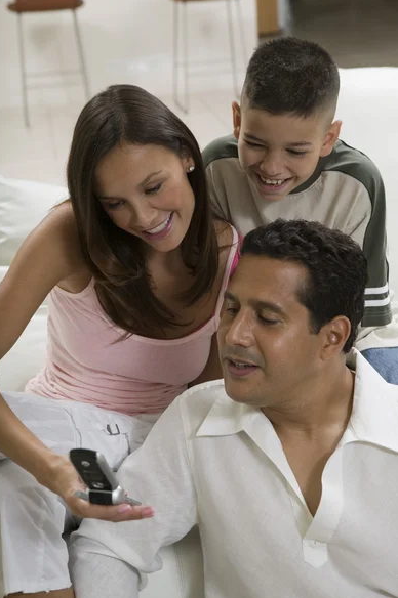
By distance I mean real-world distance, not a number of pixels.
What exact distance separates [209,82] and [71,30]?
39.6 inches

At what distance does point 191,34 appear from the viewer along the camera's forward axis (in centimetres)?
613

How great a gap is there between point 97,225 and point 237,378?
44cm

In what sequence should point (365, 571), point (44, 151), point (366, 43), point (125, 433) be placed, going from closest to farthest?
point (365, 571) < point (125, 433) < point (44, 151) < point (366, 43)

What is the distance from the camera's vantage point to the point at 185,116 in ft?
18.6

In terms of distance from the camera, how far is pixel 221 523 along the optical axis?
1.54m

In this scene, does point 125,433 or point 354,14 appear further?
point 354,14

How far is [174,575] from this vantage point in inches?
64.2

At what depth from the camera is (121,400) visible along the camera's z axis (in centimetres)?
192

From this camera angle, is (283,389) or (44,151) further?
(44,151)

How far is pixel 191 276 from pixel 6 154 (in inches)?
145

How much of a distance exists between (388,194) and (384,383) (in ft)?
3.63

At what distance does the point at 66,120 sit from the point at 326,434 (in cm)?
467

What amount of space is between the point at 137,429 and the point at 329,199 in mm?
668

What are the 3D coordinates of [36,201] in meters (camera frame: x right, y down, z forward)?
(-0.49, -0.29, 2.69)

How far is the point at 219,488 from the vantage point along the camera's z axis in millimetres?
1545

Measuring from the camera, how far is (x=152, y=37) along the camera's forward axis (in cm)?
617

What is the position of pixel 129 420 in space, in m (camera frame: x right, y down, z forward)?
(-0.14, 0.25, 1.86)

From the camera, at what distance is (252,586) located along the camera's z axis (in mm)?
1508

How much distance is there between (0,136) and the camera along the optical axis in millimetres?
5641

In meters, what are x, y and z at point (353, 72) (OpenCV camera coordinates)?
(0.49, -0.72, 2.85)

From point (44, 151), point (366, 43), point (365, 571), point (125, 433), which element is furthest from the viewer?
point (366, 43)

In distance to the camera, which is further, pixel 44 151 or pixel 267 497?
pixel 44 151
